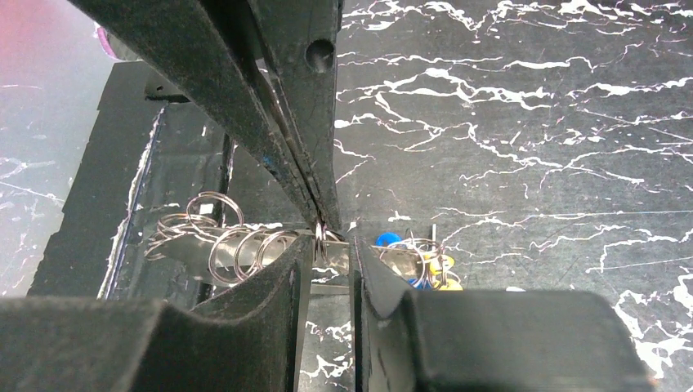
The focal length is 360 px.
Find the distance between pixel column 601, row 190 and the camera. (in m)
~0.272 m.
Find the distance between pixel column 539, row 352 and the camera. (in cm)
~3.1 cm.
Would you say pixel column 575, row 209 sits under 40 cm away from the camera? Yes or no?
Yes.
